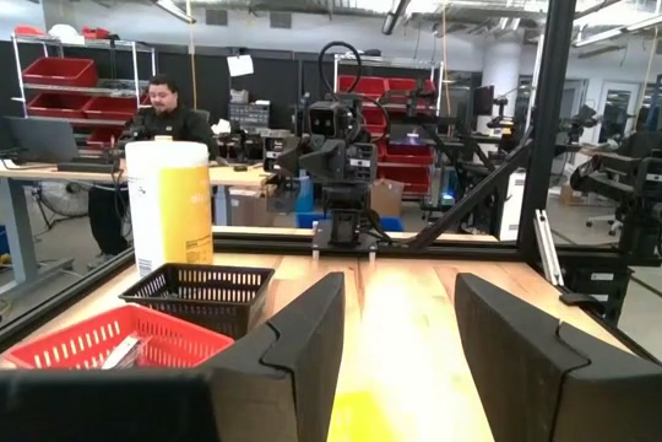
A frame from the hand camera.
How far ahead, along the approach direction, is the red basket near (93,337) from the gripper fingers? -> around 0.227 m
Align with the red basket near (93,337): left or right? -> left
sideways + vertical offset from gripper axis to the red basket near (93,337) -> left 0.278 m, down 0.179 m
